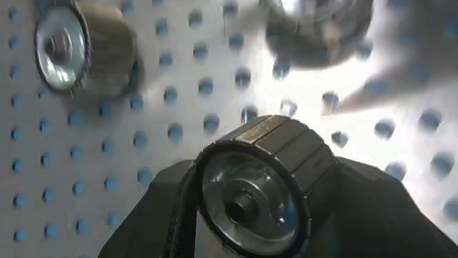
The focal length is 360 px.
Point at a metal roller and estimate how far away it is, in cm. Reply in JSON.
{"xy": [84, 39], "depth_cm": 13.4}
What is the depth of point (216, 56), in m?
0.148
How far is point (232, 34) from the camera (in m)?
0.148
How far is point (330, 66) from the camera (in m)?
0.135
